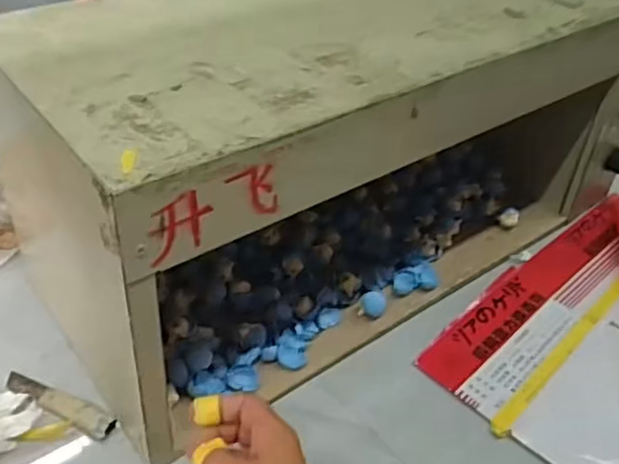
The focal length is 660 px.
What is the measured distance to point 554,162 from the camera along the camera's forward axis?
769 millimetres

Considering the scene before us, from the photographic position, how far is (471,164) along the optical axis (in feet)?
2.81

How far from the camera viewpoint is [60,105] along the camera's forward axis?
1.425ft

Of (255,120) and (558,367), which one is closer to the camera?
(255,120)

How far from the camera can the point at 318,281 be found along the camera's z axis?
2.246 ft

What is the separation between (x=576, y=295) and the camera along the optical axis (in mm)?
697

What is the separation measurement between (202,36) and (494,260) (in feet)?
1.34

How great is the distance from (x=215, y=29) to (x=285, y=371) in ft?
1.02

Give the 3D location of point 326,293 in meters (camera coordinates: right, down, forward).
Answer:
(0.017, 0.061, 0.657)

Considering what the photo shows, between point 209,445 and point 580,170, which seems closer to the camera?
point 209,445

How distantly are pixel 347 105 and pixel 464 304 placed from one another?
308 millimetres

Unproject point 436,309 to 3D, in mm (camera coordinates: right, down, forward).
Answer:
(130, 79, 676)

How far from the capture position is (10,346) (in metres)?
0.62

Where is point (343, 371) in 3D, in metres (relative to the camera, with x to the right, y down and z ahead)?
(0.032, 0.132, 0.623)

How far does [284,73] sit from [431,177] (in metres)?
0.37

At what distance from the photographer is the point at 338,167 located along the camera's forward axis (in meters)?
0.48

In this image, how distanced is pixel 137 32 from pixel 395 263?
0.35 metres

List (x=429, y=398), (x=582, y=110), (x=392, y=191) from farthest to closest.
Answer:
(x=392, y=191)
(x=582, y=110)
(x=429, y=398)

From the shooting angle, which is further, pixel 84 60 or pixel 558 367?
pixel 558 367

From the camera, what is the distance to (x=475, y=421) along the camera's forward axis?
0.59 m

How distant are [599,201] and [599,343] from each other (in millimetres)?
255

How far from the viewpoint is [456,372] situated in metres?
0.63

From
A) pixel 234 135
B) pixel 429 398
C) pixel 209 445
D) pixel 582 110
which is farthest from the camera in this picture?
pixel 582 110
